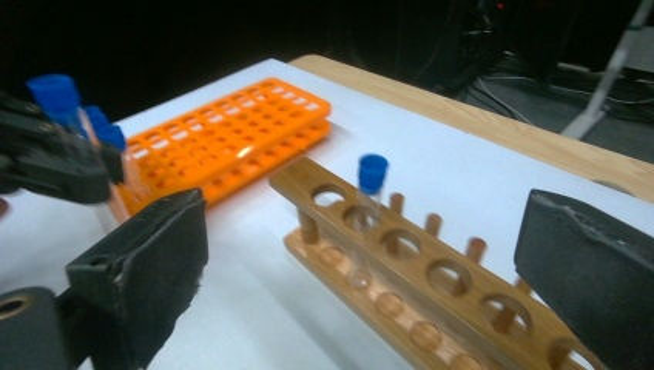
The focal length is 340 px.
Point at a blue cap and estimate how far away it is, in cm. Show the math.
Position in the image: (374, 164)
Opposite edges: (370, 194), (374, 154)
Apparent size = sqrt((374 - 370)^2 + (194 - 154)^2) = 40 px
Real size ≈ 2.2 cm
Depth = focal length * real size / apparent size = 340 * 2.2 / 40 = 18.7 cm
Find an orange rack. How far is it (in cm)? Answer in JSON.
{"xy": [210, 150], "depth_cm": 33.9}
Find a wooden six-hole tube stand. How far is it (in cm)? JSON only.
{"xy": [460, 319], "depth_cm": 15.4}
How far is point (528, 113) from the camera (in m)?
1.582
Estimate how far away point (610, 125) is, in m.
1.432
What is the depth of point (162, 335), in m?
0.068
